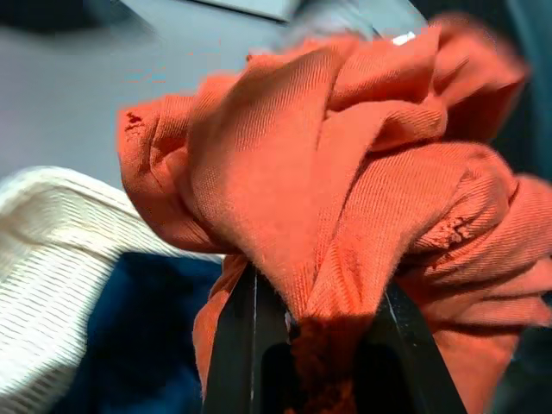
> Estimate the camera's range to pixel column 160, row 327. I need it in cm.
31.1 cm
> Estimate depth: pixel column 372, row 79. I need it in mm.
93 mm
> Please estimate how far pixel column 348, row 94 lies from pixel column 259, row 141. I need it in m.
0.030 m
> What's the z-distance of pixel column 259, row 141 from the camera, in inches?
3.3 in
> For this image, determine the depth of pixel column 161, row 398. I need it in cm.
27.9 cm
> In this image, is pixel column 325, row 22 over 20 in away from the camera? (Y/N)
N
